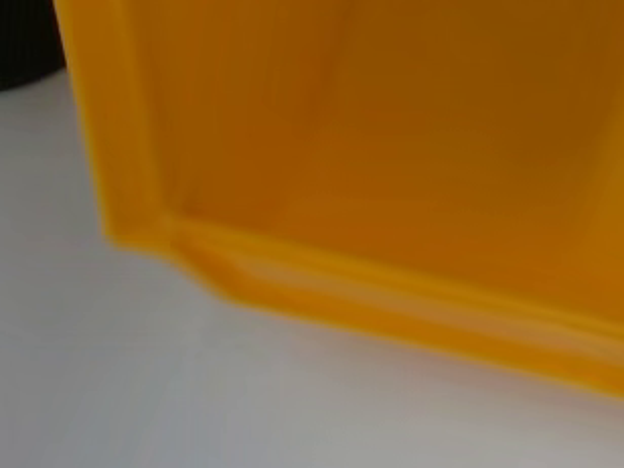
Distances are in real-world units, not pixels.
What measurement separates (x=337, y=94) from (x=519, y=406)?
0.097m

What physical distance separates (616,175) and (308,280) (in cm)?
9.3

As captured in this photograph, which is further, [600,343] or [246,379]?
[246,379]

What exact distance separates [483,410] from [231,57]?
10.4 cm

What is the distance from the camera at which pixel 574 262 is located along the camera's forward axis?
30.1 cm

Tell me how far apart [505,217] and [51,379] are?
12.2 centimetres

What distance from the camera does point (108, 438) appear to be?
1.032 feet

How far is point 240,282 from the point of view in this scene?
278 millimetres

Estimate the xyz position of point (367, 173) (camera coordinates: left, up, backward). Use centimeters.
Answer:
(-1.5, 1.6, -32.2)

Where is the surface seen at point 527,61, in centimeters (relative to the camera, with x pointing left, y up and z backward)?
(-5.7, 4.6, -32.2)

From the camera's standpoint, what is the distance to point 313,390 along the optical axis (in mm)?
308

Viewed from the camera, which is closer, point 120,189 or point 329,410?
point 120,189

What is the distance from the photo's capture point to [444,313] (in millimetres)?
253

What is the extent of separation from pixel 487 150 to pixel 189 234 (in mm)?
94

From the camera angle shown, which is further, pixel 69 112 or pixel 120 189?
pixel 69 112

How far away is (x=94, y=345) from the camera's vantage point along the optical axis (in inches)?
12.76

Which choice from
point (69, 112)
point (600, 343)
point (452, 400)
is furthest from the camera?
point (69, 112)

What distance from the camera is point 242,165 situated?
28.9 centimetres

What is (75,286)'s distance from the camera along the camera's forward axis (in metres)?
0.331

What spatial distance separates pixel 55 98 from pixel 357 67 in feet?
0.282

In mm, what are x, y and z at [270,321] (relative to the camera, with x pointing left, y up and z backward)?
(10, -22, -317)

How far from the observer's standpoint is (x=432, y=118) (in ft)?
1.060

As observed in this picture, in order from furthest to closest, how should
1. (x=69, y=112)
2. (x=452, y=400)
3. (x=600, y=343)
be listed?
1. (x=69, y=112)
2. (x=452, y=400)
3. (x=600, y=343)
